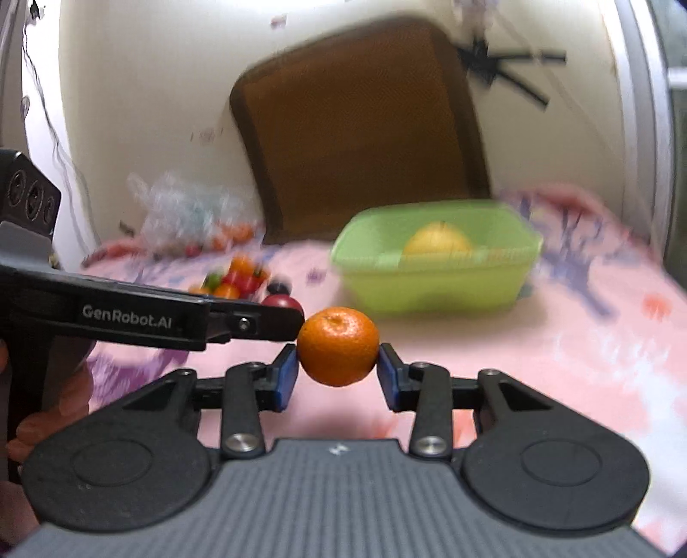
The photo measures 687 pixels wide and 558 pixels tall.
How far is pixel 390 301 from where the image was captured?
236mm

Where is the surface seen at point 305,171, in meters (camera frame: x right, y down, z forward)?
(-0.047, -0.165, 0.495)

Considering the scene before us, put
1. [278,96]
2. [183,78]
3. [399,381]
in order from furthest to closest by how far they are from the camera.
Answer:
[183,78]
[278,96]
[399,381]

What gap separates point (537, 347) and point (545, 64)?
42.6cm

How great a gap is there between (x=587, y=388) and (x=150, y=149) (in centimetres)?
78.7

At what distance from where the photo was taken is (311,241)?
46.5 centimetres

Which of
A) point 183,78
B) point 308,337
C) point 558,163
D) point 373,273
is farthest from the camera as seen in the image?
point 183,78

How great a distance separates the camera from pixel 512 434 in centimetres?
5.4

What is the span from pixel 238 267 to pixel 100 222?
69.5 centimetres

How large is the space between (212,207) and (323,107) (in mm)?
267

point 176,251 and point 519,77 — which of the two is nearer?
point 519,77

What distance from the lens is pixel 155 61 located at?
1.586 feet

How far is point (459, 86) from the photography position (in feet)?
1.205

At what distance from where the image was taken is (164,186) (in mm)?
567

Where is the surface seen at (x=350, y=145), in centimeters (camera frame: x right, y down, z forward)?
(2.3, -19.4, 45.3)

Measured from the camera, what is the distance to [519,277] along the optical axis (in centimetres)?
20.4

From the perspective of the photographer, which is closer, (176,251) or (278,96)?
(278,96)

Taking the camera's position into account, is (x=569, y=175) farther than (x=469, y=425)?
Yes

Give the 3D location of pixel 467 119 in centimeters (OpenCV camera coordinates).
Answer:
(18.5, -21.8, 38.4)

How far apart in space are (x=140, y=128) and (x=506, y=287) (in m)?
0.744

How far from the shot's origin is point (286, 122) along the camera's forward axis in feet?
1.530

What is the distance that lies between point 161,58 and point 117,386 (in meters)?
0.628

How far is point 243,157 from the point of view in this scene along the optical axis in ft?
1.742
